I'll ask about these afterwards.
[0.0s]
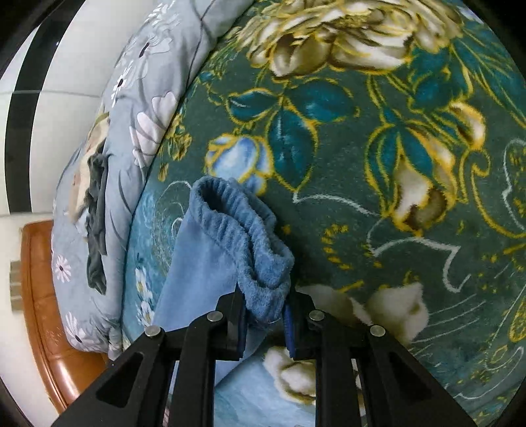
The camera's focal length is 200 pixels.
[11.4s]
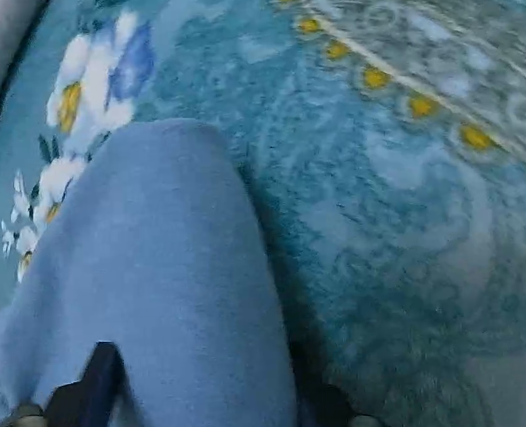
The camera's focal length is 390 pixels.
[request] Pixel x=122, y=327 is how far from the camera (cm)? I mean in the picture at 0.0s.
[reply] 54.3 cm
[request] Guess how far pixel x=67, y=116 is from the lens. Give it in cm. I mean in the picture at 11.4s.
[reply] 20.7 cm
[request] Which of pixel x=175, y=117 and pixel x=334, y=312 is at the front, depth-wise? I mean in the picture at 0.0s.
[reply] pixel x=334, y=312
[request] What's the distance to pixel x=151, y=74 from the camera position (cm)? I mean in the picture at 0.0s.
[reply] 19.7 cm
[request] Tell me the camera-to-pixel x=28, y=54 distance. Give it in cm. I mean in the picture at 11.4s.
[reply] 23.9 cm
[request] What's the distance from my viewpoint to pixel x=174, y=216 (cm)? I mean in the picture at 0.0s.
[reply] 24.2 cm
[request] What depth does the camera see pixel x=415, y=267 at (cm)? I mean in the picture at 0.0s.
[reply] 9.8 cm
